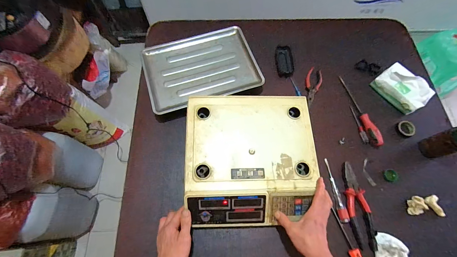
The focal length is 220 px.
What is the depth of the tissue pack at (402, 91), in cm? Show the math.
Opposite edges: (383, 71), (424, 106)
Actual size across the view ~ 16.5 cm
Size in pixels = sqrt((424 - 383)**2 + (106 - 71)**2) = 54 px
Distance = focal length * actual size / size in pixels = 220 * 16.5 / 54 = 67.2 cm
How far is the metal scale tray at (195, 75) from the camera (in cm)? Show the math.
Opposite edges: (146, 83), (252, 53)
Actual size across the view ~ 35.3 cm
Size in pixels = sqrt((252 - 146)**2 + (83 - 53)**2) = 110 px
Distance = focal length * actual size / size in pixels = 220 * 35.3 / 110 = 70.6 cm
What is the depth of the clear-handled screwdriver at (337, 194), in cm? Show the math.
Opposite edges: (324, 158), (345, 223)
Actual size across the view ~ 18.0 cm
Size in pixels = sqrt((345 - 324)**2 + (223 - 158)**2) = 68 px
Distance = focal length * actual size / size in pixels = 220 * 18.0 / 68 = 58.2 cm
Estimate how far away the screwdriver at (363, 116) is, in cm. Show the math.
Opposite edges: (340, 75), (375, 146)
Actual size across the view ~ 24.0 cm
Size in pixels = sqrt((375 - 340)**2 + (146 - 75)**2) = 79 px
Distance = focal length * actual size / size in pixels = 220 * 24.0 / 79 = 66.8 cm
